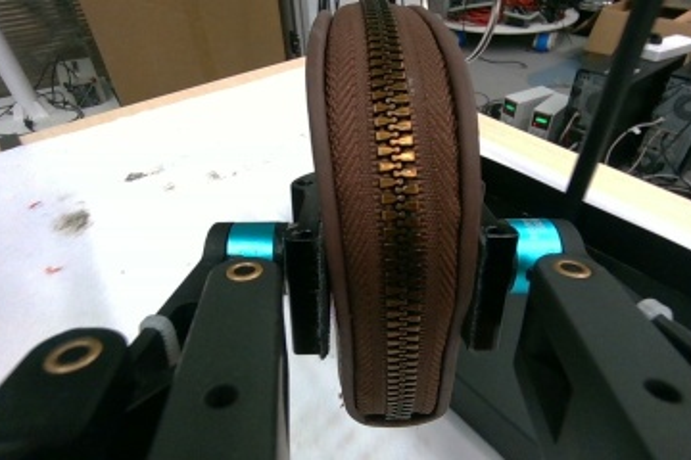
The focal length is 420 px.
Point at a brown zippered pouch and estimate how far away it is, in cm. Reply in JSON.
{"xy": [390, 192], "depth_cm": 7.7}
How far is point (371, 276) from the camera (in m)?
0.082
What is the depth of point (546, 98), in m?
1.622
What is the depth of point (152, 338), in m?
0.069
